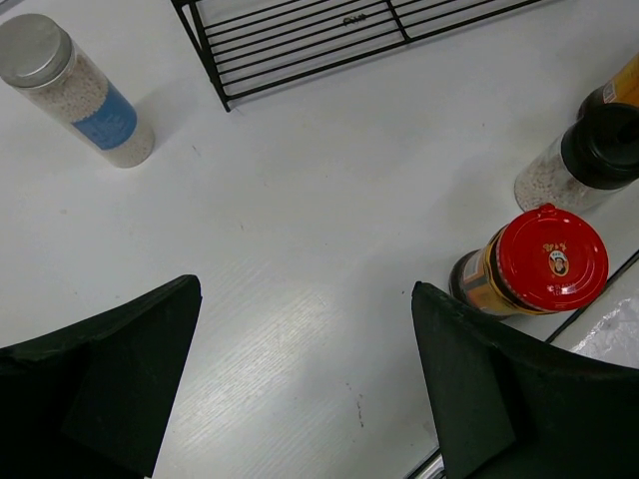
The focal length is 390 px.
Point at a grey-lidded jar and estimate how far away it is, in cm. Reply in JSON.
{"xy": [43, 64], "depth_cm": 28.3}
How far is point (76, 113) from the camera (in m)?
0.33
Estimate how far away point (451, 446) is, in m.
0.10
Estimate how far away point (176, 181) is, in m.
0.41
